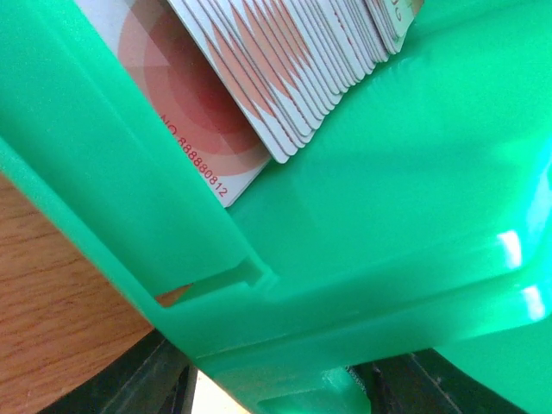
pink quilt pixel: Not in the image
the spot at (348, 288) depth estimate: 5.7 centimetres
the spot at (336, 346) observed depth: 6.2 centimetres
